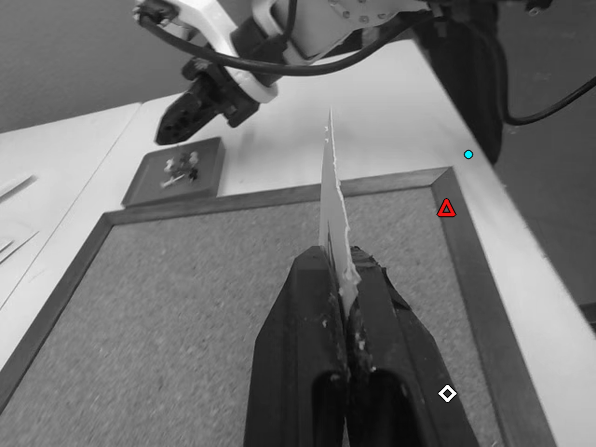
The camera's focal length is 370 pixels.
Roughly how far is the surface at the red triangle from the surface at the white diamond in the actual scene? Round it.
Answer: 20 cm
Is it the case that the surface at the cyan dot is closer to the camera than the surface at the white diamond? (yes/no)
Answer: No
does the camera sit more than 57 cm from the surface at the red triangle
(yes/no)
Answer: No
